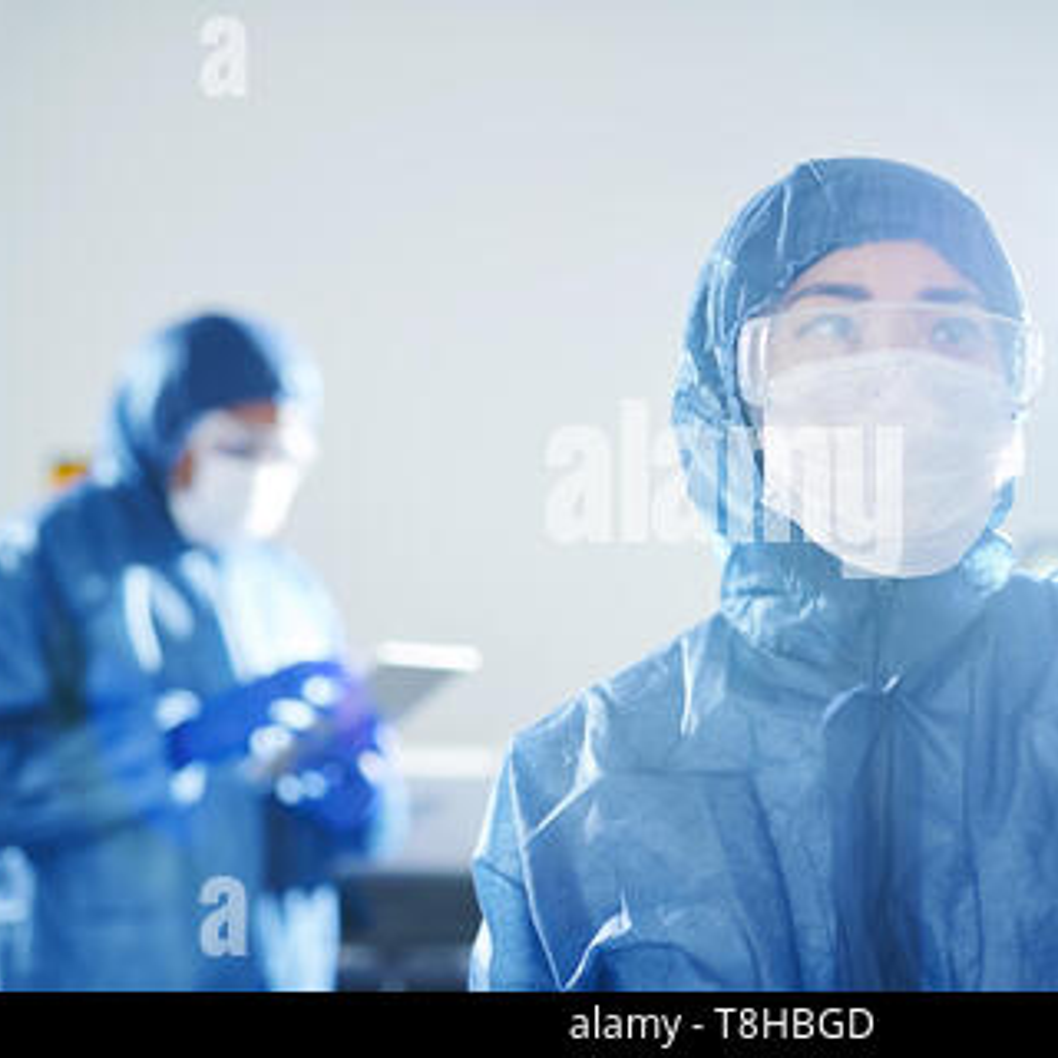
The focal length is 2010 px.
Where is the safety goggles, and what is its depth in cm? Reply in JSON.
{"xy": [887, 332], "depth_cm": 109.4}
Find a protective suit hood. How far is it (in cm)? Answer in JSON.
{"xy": [725, 444], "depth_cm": 115.2}
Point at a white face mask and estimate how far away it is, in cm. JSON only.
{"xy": [891, 457], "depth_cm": 110.0}
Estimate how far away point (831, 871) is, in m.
1.054
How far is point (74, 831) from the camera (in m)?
1.400
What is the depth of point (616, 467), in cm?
126.6
